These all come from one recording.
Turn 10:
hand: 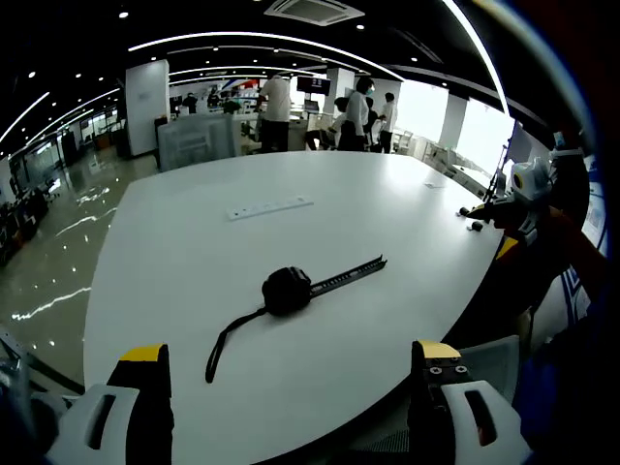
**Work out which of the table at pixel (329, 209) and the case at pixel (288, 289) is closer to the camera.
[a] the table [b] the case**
[b] the case

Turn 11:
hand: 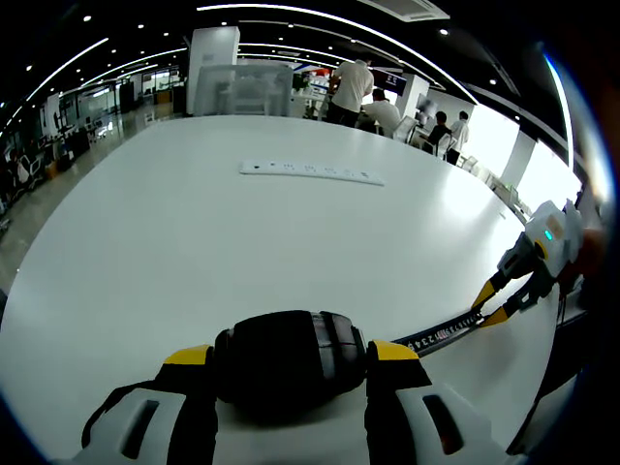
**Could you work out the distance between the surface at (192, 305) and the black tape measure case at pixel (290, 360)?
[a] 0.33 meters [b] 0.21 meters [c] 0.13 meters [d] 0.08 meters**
[c] 0.13 meters

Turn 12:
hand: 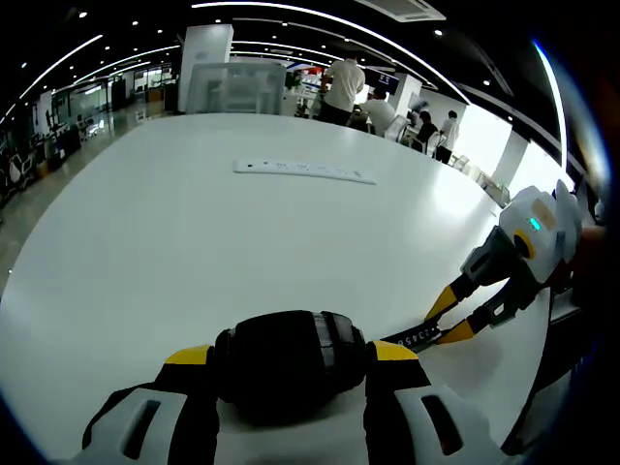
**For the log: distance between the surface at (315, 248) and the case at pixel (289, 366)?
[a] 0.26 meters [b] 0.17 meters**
[b] 0.17 meters

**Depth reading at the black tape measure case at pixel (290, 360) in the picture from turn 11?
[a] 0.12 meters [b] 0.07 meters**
[b] 0.07 meters

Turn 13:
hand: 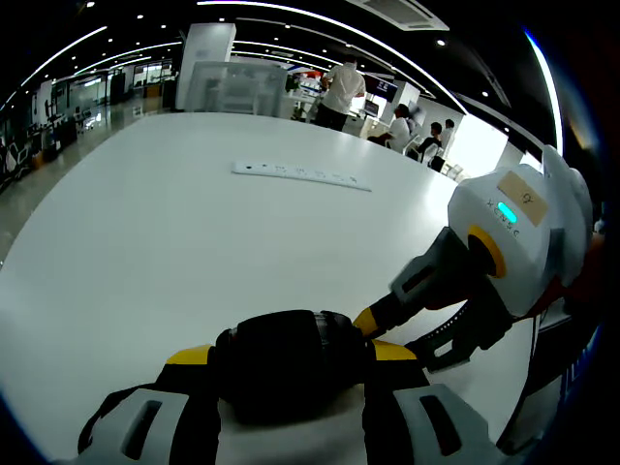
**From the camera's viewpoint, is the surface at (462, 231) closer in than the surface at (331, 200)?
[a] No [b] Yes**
[b] Yes

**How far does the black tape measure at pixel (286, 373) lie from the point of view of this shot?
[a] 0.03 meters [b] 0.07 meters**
[b] 0.07 meters

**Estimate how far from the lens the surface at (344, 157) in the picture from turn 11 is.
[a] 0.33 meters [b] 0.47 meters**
[b] 0.47 meters

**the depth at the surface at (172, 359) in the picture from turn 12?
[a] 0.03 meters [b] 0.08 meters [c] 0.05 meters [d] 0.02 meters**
[b] 0.08 meters

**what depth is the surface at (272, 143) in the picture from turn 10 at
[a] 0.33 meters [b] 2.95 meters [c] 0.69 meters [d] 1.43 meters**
[b] 2.95 meters

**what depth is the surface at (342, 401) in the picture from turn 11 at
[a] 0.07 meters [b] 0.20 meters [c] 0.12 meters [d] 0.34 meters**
[c] 0.12 meters

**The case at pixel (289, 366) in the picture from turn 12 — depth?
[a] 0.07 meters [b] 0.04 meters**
[a] 0.07 meters

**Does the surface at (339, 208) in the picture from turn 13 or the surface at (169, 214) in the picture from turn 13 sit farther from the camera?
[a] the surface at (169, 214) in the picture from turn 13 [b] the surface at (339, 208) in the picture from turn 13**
[b] the surface at (339, 208) in the picture from turn 13

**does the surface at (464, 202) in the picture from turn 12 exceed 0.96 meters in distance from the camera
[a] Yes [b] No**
[b] No

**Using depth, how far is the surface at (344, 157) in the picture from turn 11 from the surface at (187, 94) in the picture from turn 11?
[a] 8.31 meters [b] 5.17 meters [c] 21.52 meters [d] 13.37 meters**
[b] 5.17 meters

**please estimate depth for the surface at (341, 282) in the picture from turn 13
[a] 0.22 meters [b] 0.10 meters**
[a] 0.22 meters

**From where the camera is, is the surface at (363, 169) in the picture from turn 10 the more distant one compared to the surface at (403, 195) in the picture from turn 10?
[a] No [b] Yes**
[b] Yes

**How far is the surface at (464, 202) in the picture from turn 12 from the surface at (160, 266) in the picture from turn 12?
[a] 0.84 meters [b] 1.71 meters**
[a] 0.84 meters

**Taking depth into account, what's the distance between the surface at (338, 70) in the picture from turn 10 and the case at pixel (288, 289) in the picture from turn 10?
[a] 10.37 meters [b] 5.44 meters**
[b] 5.44 meters

